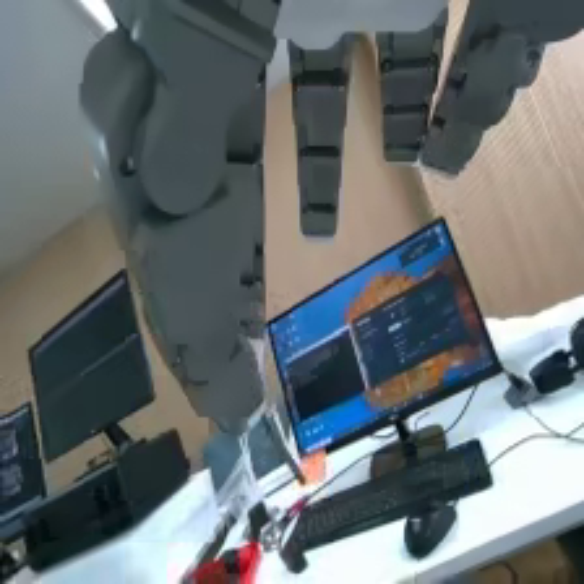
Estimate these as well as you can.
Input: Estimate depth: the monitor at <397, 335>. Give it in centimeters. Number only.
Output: 93
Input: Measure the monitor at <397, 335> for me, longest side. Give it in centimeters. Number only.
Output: 53
